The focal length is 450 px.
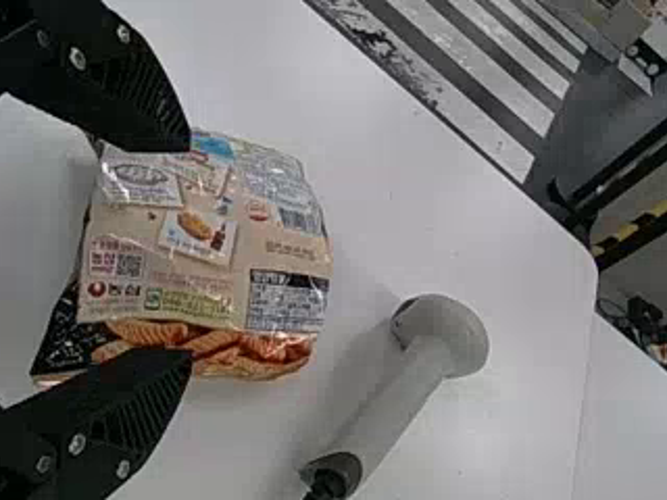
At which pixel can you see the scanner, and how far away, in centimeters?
(401, 384), 27.7 centimeters

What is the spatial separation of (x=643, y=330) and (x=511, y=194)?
1.894 metres

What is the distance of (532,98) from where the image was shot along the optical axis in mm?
3219

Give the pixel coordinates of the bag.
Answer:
[213, 244]

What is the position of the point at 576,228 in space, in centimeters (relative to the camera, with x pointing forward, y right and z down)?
(225.0, 123.5, -11.1)

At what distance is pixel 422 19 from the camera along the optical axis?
3.041 m

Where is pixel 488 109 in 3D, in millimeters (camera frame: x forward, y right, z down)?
(2723, 950, -861)

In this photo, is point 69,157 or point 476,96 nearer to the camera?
point 69,157

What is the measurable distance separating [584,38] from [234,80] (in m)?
6.317

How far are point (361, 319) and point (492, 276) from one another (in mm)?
189

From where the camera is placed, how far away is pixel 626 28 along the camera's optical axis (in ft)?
17.137

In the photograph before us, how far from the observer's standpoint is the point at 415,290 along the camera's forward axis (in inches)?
16.13

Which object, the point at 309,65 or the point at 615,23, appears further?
the point at 615,23

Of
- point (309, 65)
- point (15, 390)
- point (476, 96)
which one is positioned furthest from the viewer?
point (476, 96)

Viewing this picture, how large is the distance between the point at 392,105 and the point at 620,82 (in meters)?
5.701

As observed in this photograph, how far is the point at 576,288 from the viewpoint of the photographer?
1.779ft

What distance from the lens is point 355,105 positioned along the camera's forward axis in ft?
1.769

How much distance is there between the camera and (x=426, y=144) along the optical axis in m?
0.565

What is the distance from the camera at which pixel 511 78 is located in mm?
3257
